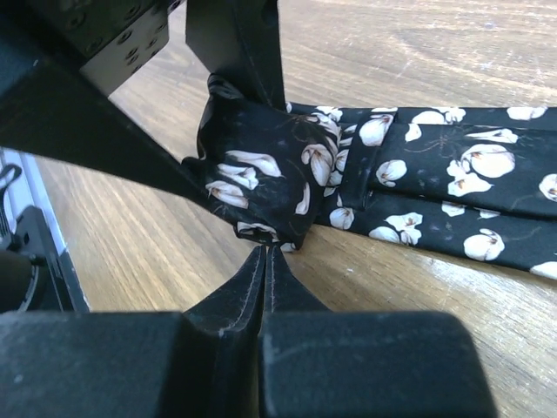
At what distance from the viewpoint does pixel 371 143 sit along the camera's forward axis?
147mm

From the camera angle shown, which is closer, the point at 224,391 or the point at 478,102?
the point at 224,391

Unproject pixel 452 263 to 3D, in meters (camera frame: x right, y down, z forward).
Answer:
(0.064, 0.020, 0.126)

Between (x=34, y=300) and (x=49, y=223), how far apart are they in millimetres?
87

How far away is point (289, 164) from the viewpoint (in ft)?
0.41

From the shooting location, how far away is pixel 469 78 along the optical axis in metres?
0.15

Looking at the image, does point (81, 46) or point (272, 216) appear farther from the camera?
point (272, 216)

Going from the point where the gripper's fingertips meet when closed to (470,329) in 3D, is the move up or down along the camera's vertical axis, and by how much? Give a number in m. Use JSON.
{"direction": "down", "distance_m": 0.021}

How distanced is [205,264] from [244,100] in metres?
0.10

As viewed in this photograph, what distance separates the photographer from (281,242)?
145mm

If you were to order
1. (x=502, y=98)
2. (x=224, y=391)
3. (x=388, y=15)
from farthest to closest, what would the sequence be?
(x=388, y=15)
(x=502, y=98)
(x=224, y=391)

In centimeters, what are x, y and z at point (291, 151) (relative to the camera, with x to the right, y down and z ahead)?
(0.4, -2.2, 12.7)

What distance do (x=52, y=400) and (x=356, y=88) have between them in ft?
0.61

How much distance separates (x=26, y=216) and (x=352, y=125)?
311 millimetres

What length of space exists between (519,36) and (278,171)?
5.03 inches

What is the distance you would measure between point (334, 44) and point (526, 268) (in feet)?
0.54

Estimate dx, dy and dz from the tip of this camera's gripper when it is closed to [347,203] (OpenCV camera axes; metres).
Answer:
(0.035, -0.023, 0.001)

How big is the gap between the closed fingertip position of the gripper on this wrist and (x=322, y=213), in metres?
0.03

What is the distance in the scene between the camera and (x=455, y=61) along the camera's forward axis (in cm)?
16.1

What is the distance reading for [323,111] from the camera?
0.18 metres

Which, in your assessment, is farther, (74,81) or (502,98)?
(502,98)

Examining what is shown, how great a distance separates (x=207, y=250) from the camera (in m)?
0.19

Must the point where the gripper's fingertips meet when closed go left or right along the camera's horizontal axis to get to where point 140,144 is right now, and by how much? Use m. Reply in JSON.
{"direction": "left", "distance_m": 0.036}

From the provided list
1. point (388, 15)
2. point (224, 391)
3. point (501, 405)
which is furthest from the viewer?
point (388, 15)

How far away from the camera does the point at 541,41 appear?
0.474 feet

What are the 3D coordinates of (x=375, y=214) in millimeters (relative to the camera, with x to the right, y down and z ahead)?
(40, 2, 143)

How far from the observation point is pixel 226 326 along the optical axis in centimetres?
7.0
